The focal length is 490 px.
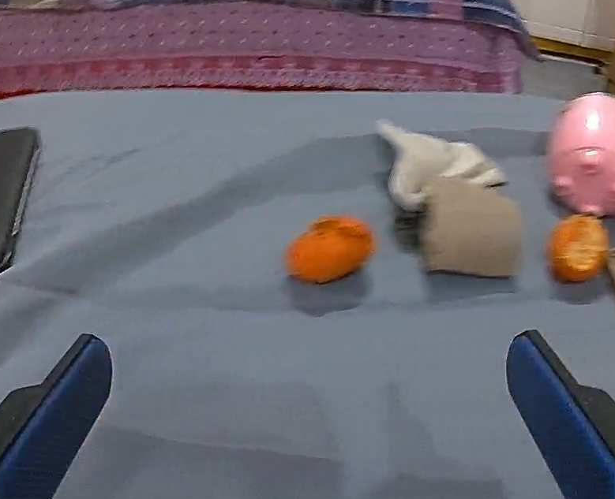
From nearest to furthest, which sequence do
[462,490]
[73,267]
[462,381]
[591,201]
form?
1. [462,490]
2. [462,381]
3. [73,267]
4. [591,201]

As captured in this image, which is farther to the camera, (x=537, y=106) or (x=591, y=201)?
(x=537, y=106)

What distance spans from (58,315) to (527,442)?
0.741 ft

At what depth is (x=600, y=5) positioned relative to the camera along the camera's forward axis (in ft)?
7.283

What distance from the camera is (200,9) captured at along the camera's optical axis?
101.3 cm

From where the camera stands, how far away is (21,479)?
65mm

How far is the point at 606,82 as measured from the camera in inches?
80.27

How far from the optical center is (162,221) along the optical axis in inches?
10.59

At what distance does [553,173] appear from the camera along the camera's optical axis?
31.3cm

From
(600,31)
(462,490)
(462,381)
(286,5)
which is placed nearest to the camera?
(462,490)

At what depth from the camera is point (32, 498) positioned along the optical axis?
68 mm

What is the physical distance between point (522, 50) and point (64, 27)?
3.777ft

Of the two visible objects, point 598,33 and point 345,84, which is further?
point 598,33

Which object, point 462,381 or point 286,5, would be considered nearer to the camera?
point 462,381

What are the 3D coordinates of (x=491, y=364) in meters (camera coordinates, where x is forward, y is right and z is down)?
(0.217, 0.087, 0.056)

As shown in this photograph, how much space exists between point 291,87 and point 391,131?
2.936 feet

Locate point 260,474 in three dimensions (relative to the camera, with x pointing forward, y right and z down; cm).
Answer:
(17.3, -1.8, 8.7)

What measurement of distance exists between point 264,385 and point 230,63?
1042 millimetres

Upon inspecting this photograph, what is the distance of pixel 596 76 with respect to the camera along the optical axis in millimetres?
2198

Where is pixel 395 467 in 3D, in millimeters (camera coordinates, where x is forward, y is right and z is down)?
(177, 34, 86)

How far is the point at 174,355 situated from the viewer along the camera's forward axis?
0.698 feet

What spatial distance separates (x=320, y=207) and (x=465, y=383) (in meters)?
0.141

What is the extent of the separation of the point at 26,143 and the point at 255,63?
879 mm
